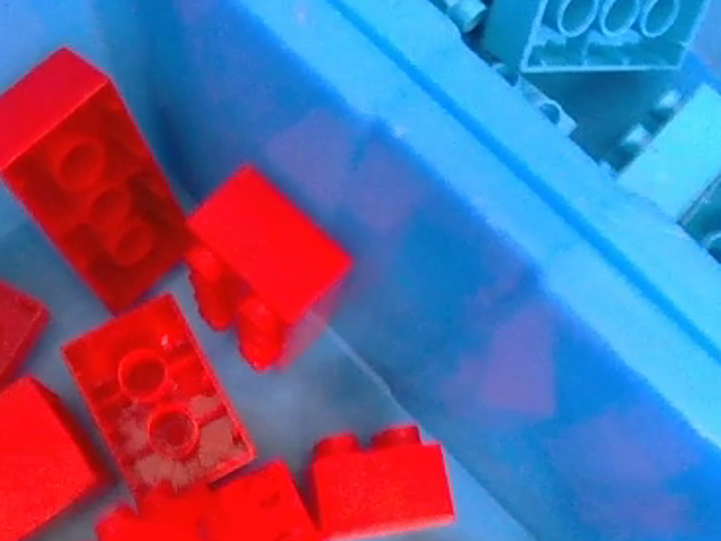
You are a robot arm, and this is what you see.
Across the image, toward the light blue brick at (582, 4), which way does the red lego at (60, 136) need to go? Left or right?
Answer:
right
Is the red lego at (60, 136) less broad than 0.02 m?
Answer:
no
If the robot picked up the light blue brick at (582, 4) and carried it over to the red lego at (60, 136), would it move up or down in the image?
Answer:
down
